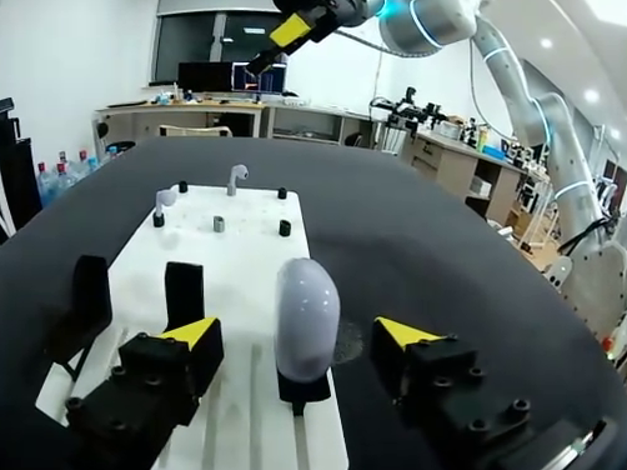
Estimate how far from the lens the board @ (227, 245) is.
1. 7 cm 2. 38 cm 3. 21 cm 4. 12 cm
3
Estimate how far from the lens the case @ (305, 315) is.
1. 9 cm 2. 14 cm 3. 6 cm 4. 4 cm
1
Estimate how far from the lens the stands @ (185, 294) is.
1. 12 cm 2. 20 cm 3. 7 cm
1
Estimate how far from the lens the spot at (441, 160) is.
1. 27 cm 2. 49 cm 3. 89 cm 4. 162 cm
4
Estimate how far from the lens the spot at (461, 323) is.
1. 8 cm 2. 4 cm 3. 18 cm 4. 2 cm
3
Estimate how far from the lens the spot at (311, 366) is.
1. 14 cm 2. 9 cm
2
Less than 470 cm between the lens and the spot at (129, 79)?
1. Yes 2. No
1
